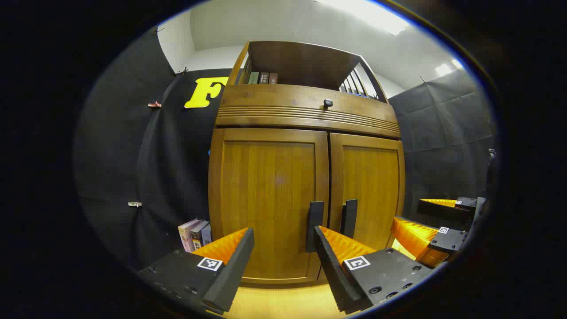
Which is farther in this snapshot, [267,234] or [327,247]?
[267,234]

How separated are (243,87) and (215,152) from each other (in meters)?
0.228

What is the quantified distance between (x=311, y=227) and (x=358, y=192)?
166 mm

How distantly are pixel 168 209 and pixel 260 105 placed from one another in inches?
32.85

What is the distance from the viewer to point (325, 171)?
0.327 meters

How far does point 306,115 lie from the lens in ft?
1.118

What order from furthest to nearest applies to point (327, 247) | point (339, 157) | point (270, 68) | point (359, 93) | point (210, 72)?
1. point (210, 72)
2. point (270, 68)
3. point (359, 93)
4. point (339, 157)
5. point (327, 247)

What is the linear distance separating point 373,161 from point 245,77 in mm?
649

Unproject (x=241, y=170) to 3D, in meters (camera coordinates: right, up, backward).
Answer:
(-0.093, -0.023, -0.315)

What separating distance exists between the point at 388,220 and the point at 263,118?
0.520 meters

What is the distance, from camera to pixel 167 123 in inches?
25.94

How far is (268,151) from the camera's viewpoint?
1.065 ft

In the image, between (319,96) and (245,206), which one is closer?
(245,206)

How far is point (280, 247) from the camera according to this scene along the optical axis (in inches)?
11.84

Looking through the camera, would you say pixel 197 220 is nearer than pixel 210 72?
Yes

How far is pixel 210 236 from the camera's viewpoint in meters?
0.391

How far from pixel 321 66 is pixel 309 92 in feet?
1.546

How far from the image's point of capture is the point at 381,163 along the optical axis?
34.0cm

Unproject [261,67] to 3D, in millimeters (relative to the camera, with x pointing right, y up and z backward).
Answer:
(-114, 608, -630)

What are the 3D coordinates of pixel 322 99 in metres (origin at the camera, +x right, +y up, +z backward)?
(0.116, 0.201, -0.353)

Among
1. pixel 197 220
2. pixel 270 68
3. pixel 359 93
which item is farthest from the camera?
pixel 270 68

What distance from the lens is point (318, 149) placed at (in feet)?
1.090

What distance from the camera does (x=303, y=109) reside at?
0.343 m
